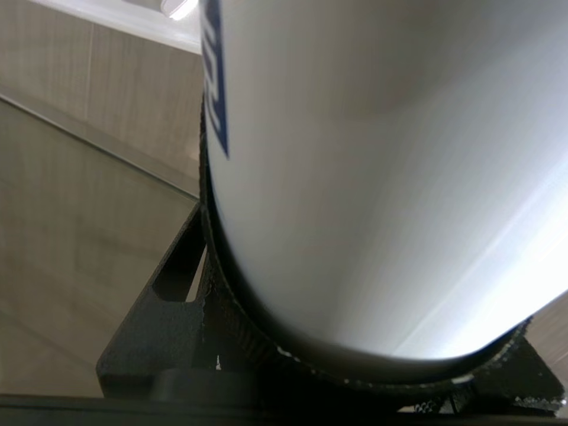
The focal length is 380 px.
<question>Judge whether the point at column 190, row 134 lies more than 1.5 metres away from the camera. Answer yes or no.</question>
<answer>no</answer>
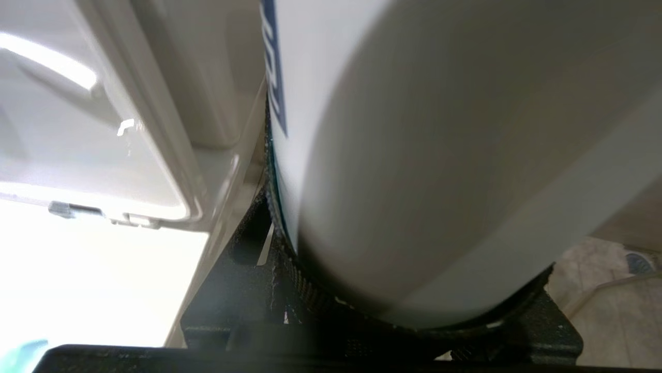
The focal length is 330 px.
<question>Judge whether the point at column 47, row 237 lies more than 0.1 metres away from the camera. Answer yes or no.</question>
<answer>yes</answer>
